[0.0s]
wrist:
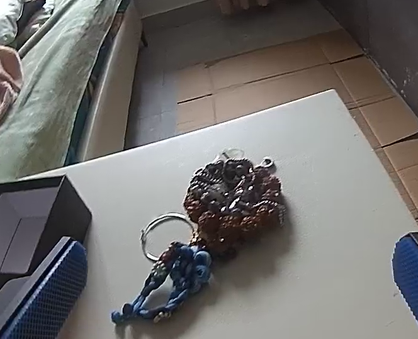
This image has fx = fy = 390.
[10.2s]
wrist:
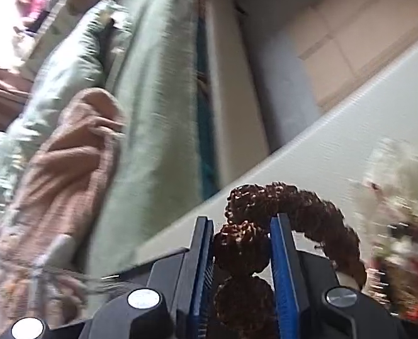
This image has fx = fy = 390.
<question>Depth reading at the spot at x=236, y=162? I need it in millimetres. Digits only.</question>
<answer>763</answer>
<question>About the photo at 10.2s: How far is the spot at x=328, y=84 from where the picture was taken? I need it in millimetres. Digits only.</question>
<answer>1013</answer>
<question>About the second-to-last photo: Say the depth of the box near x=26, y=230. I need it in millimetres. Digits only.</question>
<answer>406</answer>
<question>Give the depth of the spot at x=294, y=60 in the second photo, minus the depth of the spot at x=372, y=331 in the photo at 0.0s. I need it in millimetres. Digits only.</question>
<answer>954</answer>
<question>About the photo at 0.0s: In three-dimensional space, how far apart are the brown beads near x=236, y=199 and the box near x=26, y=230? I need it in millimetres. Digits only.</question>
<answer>249</answer>
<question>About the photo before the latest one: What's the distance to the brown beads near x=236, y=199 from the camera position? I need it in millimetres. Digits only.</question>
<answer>336</answer>
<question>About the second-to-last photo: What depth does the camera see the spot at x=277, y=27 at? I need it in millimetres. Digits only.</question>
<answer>1570</answer>
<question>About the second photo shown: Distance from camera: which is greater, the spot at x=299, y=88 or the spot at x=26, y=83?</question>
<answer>spot at x=26, y=83</answer>
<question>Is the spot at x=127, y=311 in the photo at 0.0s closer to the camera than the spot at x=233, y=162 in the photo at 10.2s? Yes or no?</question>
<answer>Yes.</answer>
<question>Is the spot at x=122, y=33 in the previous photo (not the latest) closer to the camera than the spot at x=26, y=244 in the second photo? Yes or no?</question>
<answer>No.</answer>
